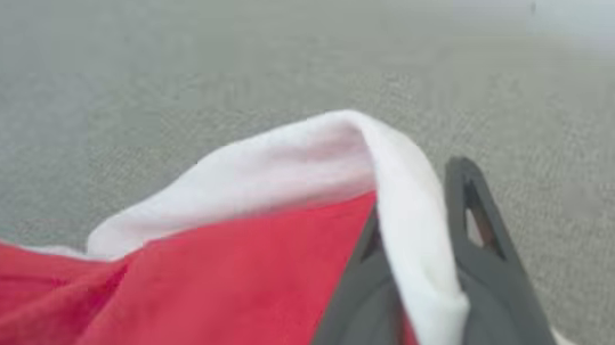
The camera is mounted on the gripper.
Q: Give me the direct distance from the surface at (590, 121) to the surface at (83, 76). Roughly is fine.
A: Approximately 0.28 m.
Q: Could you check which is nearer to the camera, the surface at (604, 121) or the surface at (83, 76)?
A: Going with the surface at (604, 121).
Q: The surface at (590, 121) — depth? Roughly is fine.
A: Depth: 0.25 m.
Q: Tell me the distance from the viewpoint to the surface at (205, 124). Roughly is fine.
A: 0.30 m or so.
